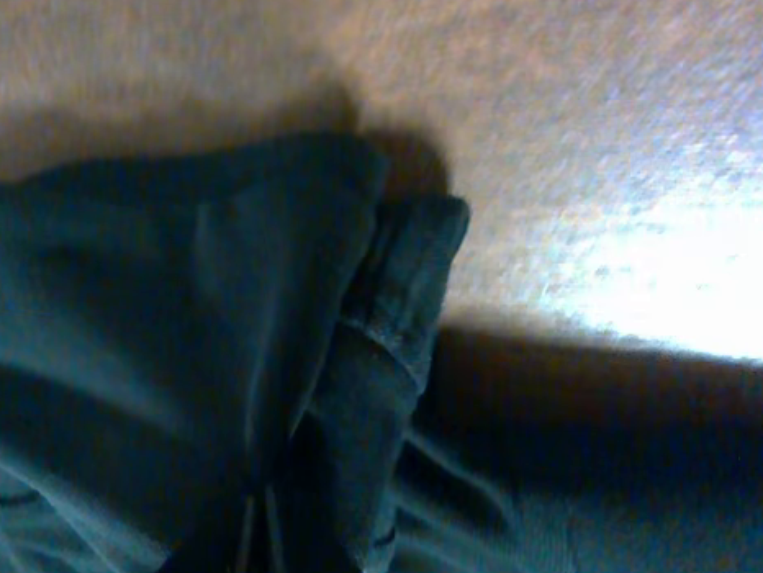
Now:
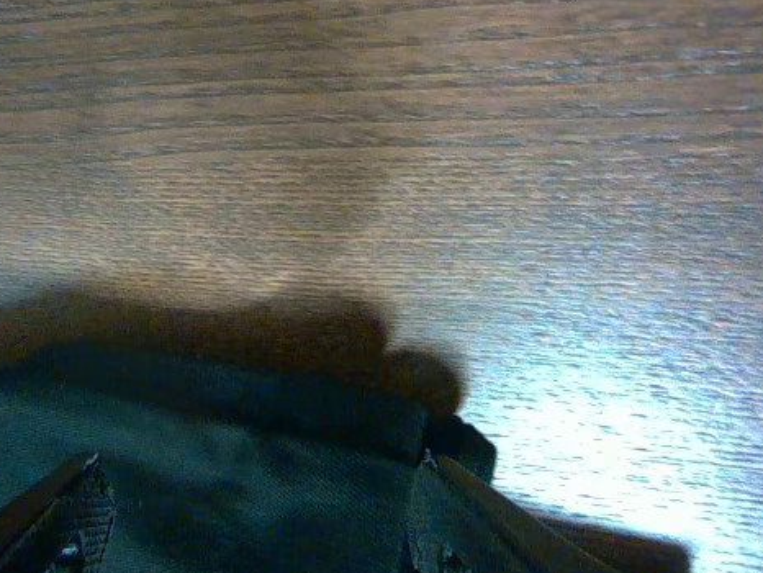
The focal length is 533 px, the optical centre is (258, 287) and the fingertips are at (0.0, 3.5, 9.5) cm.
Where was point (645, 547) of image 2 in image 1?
[720, 373]
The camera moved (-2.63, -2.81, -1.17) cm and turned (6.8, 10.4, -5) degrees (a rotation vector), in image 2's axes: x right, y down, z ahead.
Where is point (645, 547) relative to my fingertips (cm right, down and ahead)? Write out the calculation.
Same point in image 1: (720, 373)
Lens distortion: small
Corrected for the turn = (720, 373) rotated by (-6.8, -10.4, 5) degrees = (572, 457)
Shift in y = 457 - 547 = -90 px
Pixels from centre = 457 - 287 = 170 px
Depth = (focal length · move down - pixels from centre · move ahead) / shift = (533 · (-2.81) - 170 · (-1.17)) / (-90) = (-1497.73 - (-198.9)) / (-90) = -1298.83 / (-90) = 14.4 cm
Right of the camera ≈ 10.6 cm
Down from the camera ≈ 7.1 cm
Offset = (right, down, depth) - fingertips = (10.6, 7.1, 14.4) - (0.0, 3.5, 9.5) = (10.6, 3.6, 4.9) cm
Between the fingers? no
